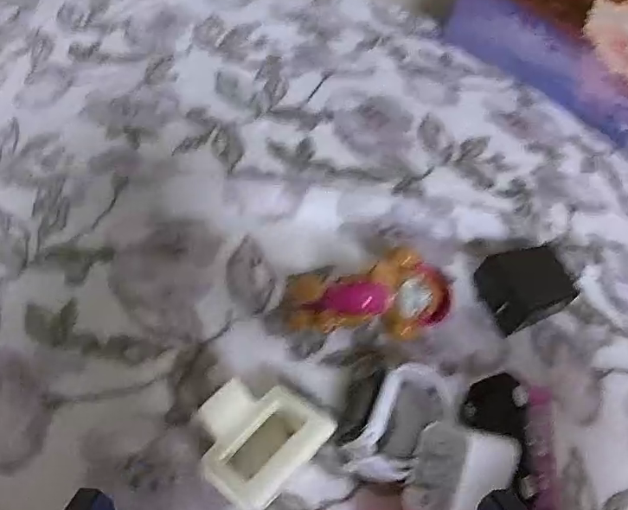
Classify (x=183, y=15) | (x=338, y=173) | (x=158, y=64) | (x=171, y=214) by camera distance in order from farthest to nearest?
(x=183, y=15)
(x=158, y=64)
(x=338, y=173)
(x=171, y=214)

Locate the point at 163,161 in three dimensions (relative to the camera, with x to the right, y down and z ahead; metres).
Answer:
(-0.094, -0.062, 0.324)

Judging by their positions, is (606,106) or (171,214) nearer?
(171,214)

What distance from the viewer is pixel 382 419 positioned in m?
0.217

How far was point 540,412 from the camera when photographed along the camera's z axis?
0.252 m

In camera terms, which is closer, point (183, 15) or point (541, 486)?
point (541, 486)

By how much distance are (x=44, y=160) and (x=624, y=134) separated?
0.471m

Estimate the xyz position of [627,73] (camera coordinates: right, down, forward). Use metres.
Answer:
(0.271, -0.172, 0.389)

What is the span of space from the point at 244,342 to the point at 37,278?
12.2 cm

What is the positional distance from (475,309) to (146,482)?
200mm

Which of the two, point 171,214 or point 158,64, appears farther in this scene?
point 158,64

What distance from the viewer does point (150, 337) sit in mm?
255

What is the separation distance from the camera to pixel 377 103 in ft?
1.291

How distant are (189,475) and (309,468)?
55 millimetres

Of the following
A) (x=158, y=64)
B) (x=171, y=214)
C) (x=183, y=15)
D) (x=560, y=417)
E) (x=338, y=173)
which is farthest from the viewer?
(x=183, y=15)

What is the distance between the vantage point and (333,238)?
0.309 metres

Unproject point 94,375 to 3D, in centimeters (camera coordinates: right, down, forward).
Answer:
(-10.7, 5.6, 23.8)

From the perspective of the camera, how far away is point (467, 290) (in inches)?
11.91

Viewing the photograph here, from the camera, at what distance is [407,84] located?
0.417 metres

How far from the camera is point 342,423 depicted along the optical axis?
0.244m

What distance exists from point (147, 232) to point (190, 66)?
17.0cm

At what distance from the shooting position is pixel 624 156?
422 millimetres

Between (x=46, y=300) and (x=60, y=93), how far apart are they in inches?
7.37
